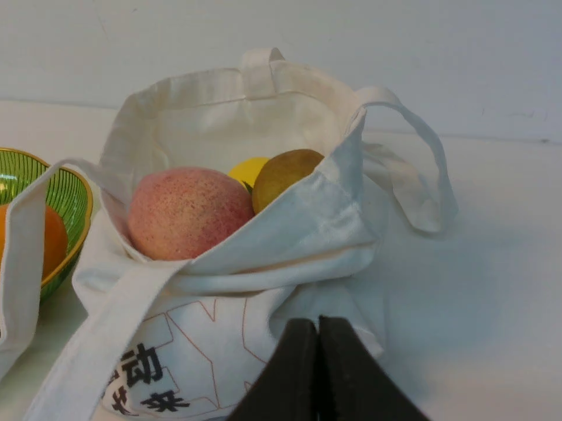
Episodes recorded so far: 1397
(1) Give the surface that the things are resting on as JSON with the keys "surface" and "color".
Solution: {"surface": "tabletop", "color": "white"}
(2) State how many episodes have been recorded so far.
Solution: 1397 episodes
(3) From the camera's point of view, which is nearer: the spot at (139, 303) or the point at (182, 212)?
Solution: the spot at (139, 303)
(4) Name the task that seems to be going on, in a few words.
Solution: Packing or unpacking fruit-like items
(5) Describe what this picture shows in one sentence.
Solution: A white cloth bag holding several round, fruit-like items sits open on a white surface, with a green bowl holding an orange item at the left and a dark gripper at the bottom edge.
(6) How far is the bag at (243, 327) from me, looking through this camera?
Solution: 23.8 centimetres
